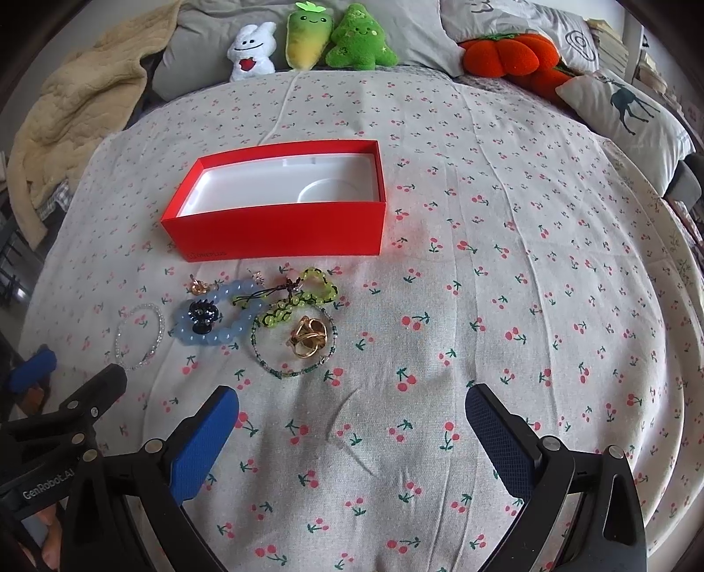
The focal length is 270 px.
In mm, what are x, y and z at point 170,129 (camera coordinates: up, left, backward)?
(336, 342, -335)

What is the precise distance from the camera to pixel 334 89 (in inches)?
12.95

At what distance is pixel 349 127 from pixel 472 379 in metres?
0.333

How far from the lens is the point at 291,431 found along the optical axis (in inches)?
5.85

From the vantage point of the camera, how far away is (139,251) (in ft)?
0.715

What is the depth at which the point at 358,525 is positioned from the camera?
0.118 m

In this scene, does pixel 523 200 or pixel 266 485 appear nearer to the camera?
pixel 266 485

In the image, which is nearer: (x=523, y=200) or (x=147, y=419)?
(x=147, y=419)

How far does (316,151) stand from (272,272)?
11.9 cm

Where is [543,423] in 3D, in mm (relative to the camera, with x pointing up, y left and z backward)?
(-79, -132, -142)

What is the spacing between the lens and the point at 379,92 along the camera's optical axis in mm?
325

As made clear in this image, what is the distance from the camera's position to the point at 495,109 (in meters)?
0.333

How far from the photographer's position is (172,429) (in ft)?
0.466

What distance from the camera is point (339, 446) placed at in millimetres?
140

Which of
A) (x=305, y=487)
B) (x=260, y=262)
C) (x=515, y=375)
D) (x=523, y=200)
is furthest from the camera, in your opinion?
(x=523, y=200)

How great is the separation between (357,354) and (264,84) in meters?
0.491

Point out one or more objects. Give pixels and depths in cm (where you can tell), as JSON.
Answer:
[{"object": "cherry-print bedsheet", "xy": [505, 273], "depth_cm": 20.0}, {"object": "blue bead bracelet", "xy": [215, 316]}, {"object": "thin green bead bracelet", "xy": [292, 347]}, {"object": "open red box", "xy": [281, 229], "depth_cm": 18.7}]

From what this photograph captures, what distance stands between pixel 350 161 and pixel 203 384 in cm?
21.8
